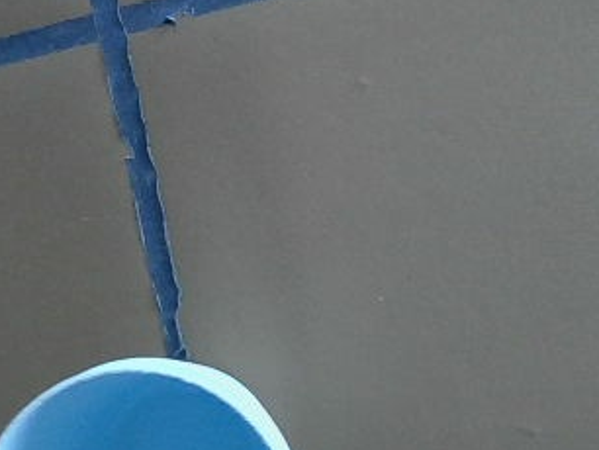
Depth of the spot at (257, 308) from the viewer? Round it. It's roughly 31 cm from the lens.
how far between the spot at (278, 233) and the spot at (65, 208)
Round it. Around 7 cm, point to point.
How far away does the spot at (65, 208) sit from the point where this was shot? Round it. Roughly 31 cm.
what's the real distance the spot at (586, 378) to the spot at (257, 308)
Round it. I'd say 11 cm.
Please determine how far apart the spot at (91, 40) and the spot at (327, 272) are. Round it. approx 12 cm
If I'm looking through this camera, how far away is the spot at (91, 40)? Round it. About 31 cm.
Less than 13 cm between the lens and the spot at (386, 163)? nope
